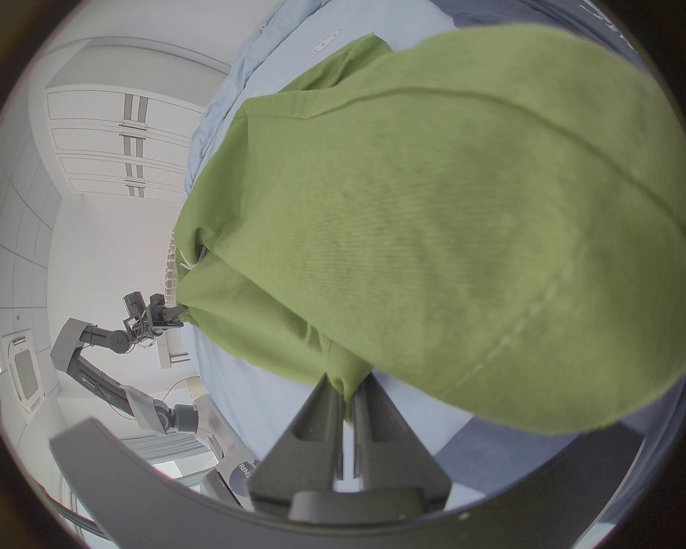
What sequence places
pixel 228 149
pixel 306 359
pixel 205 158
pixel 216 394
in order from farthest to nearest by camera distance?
pixel 205 158 > pixel 216 394 > pixel 228 149 > pixel 306 359

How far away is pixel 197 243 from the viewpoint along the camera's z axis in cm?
21.8

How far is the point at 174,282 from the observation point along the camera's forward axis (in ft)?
1.393

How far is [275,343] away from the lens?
139 mm

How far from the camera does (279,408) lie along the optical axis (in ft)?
0.505

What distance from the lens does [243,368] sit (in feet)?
0.681

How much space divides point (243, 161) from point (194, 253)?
0.157 m

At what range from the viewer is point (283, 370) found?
13.3cm

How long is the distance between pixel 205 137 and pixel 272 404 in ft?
3.210

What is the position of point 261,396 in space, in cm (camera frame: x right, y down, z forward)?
(-9.2, 13.7, 17.7)

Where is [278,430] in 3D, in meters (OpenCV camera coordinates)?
(-0.068, 0.167, 0.157)

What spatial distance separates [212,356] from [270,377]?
0.259m

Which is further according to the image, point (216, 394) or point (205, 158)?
point (205, 158)

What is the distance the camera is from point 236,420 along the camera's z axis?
0.241 meters

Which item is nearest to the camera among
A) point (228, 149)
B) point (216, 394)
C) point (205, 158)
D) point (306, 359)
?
point (306, 359)

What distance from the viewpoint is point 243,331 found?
17.2cm

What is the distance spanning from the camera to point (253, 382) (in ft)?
0.621

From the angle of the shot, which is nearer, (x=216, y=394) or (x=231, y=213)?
(x=231, y=213)

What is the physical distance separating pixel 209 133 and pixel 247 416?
3.119 feet

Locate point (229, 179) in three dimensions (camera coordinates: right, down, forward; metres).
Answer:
(-0.124, -0.104, 0.170)

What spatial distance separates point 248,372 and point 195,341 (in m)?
0.424

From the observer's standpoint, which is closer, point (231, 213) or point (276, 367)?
point (276, 367)

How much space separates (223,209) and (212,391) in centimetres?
43.8
